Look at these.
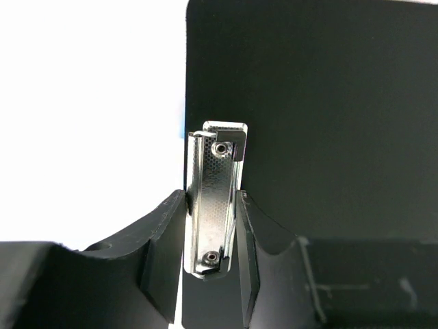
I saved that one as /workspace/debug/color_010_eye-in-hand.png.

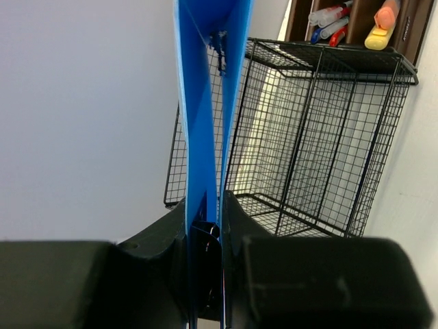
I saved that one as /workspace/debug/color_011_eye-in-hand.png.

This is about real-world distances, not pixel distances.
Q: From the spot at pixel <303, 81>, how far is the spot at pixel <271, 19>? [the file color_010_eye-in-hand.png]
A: 1.4 inches.
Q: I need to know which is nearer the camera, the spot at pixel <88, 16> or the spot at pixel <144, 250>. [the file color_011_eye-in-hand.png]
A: The spot at pixel <144, 250>.
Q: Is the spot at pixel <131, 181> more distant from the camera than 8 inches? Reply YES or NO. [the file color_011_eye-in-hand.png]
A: YES.
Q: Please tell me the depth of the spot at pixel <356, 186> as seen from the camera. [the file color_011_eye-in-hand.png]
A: 16.9 inches.
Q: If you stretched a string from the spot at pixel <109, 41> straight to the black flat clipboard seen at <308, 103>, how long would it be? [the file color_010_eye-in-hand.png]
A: 12.9 inches.
